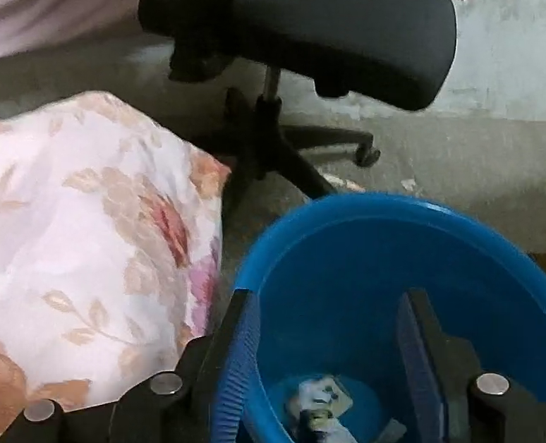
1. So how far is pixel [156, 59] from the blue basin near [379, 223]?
33.6 inches
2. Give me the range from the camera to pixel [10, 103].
37.8 inches
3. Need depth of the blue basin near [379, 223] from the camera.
13.4 inches
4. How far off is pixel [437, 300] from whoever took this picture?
14.4 inches
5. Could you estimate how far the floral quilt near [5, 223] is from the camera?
7.6 inches
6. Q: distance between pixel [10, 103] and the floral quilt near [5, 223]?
39.2 inches
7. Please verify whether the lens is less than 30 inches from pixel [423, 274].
Yep
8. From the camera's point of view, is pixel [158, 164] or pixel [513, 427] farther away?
Pixel [158, 164]
